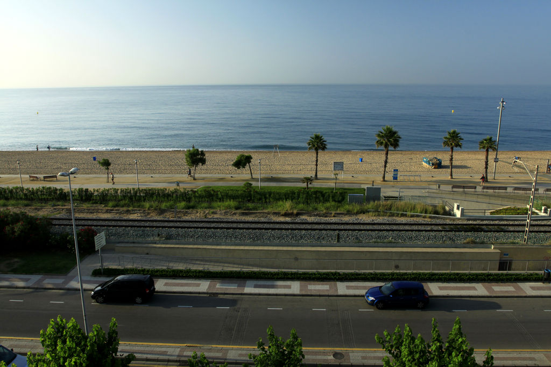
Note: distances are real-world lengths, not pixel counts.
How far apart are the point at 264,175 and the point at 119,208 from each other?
19.5 metres

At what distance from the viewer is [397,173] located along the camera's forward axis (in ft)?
153

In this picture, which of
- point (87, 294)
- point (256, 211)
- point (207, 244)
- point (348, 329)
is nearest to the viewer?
point (348, 329)

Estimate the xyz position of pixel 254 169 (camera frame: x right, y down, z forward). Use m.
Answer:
(-2.87, -1.94, 51.47)

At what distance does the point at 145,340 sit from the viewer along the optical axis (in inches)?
551

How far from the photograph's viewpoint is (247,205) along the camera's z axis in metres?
30.9

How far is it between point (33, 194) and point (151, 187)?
10.6 metres

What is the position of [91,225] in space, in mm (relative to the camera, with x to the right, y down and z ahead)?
(-13291, 3027, 26766)

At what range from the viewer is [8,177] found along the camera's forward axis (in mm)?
46156

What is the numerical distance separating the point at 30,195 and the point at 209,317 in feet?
87.8

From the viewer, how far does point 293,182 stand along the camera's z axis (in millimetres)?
41750

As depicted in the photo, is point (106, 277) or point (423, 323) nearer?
point (423, 323)

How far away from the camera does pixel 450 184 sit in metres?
40.9

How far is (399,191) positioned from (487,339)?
66.6 feet

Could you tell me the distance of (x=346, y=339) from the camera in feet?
46.0

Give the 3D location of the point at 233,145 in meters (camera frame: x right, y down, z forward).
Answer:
(-8.98, -8.13, 78.94)

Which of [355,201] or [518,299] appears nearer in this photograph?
[518,299]

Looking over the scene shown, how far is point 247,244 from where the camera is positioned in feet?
72.4

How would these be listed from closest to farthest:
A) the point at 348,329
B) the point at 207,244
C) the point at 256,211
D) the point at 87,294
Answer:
1. the point at 348,329
2. the point at 87,294
3. the point at 207,244
4. the point at 256,211

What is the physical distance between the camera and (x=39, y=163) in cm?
5794

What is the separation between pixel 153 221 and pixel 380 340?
2198cm

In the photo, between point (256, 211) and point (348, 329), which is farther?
point (256, 211)

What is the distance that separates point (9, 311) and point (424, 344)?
16.7m
